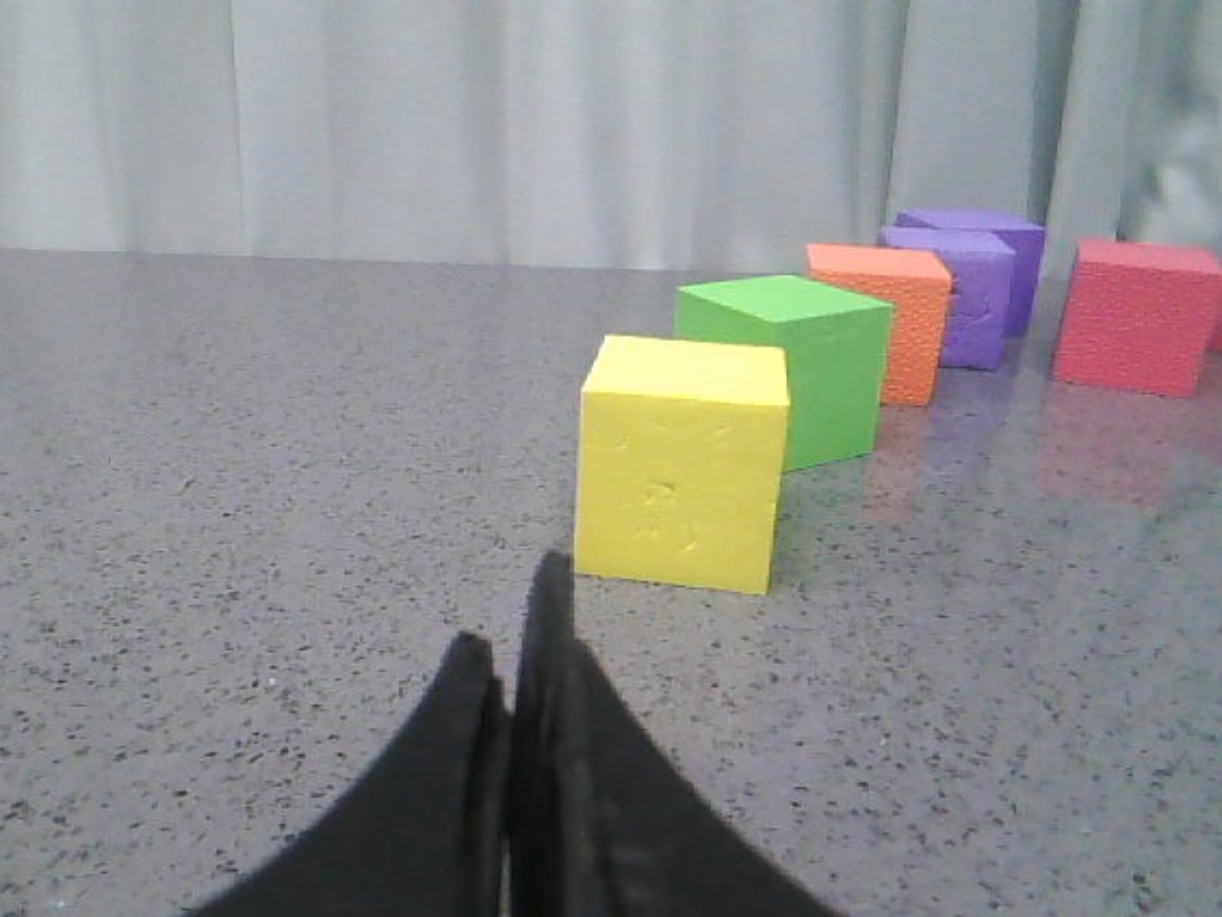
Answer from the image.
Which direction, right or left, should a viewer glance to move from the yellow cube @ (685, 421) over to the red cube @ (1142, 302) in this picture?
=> right
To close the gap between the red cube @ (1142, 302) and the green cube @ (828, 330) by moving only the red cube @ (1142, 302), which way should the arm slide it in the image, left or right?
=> left
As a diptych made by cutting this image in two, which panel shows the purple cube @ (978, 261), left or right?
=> right
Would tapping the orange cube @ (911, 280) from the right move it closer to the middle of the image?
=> yes
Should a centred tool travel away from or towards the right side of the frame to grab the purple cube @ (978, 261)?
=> towards
